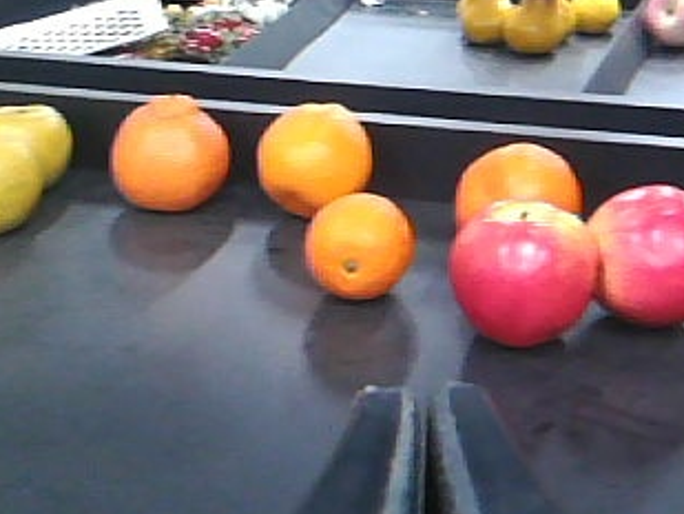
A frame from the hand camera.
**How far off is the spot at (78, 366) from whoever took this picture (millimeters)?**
The spot at (78, 366) sits 659 millimeters from the camera.

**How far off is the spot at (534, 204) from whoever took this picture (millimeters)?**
The spot at (534, 204) sits 710 millimeters from the camera.

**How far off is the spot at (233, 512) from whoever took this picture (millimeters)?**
The spot at (233, 512) sits 529 millimeters from the camera.

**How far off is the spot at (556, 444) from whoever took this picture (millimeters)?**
The spot at (556, 444) sits 596 millimeters from the camera.

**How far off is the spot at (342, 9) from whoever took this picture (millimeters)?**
The spot at (342, 9) sits 1607 millimeters from the camera.

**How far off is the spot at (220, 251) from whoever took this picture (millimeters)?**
The spot at (220, 251) sits 857 millimeters from the camera.

